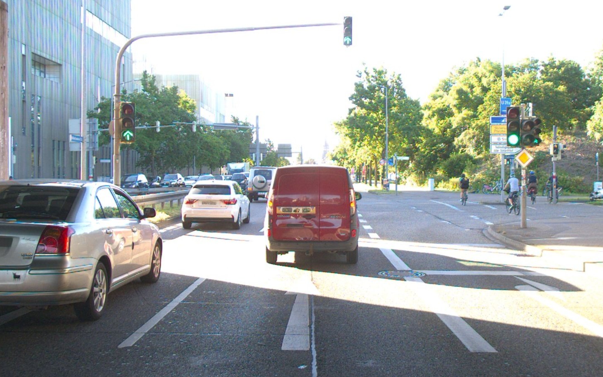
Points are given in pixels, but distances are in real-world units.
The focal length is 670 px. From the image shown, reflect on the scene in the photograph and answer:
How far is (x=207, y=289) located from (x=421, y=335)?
3.75 metres

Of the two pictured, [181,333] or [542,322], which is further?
[542,322]

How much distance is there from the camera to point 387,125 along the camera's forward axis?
221 ft

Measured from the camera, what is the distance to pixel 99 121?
69069mm

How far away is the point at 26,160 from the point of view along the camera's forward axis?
61655 millimetres

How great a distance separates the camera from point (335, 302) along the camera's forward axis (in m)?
8.63

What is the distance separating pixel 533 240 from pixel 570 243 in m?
1.12

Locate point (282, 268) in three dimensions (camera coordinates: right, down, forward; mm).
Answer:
(-333, 1334, 11874)

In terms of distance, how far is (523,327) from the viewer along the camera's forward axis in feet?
23.3

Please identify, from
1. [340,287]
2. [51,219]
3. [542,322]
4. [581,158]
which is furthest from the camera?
[581,158]

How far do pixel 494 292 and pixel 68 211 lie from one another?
5.68 meters

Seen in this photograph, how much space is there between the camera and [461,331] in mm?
6966

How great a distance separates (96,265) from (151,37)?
1405 cm

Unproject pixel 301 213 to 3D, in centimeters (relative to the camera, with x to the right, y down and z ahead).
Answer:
(1, 42, 1185)

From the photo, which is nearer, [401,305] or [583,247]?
[401,305]

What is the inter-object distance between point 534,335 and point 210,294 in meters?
4.35

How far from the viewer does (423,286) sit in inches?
386

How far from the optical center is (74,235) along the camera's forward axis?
263 inches

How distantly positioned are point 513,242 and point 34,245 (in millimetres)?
12625

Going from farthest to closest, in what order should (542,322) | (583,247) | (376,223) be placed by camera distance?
(376,223) → (583,247) → (542,322)

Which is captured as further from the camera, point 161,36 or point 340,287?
point 161,36

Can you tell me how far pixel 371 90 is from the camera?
67.6 metres

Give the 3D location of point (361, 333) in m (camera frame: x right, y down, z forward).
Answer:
(0.62, 1.42, 6.94)
